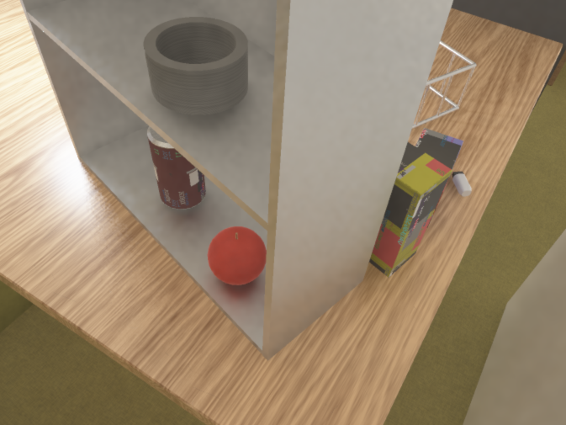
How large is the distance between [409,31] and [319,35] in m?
0.10

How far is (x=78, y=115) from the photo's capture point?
2.317ft

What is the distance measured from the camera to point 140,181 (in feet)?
2.37

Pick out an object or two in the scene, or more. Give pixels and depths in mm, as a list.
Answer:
- plug (461,183): 746 mm

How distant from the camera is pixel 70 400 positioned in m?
1.42

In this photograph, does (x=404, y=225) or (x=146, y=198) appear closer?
(x=404, y=225)

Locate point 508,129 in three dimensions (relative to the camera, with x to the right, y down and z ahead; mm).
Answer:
(411, -152, 871)

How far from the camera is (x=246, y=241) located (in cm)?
57.3

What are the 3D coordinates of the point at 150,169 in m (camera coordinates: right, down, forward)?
(-0.202, -0.065, 0.740)

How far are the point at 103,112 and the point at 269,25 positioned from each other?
334 millimetres

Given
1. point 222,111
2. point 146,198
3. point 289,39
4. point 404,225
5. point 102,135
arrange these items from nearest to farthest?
point 289,39 < point 222,111 < point 404,225 < point 146,198 < point 102,135

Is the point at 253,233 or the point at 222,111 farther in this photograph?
the point at 253,233

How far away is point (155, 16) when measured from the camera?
1.928 ft

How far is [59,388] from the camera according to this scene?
1.44 meters

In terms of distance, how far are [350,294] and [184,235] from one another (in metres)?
0.24

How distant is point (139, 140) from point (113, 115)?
0.183ft

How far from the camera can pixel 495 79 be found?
97.9cm

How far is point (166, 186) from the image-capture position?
653mm
